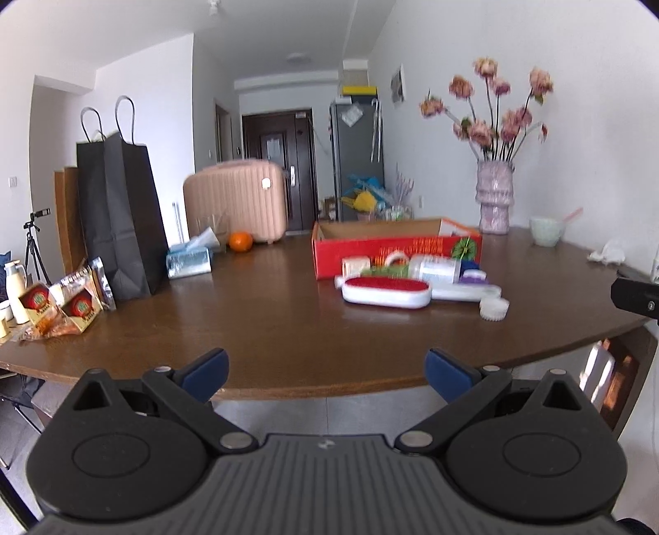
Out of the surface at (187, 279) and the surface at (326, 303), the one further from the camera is the surface at (187, 279).
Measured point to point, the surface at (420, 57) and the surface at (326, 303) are 211.3cm apart.
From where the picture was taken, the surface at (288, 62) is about 358.8cm away.
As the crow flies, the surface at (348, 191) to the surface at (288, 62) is 226.1cm.
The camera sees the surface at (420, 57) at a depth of 169.5cm.
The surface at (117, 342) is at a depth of 35.2cm.
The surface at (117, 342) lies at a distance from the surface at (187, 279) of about 27.2cm.
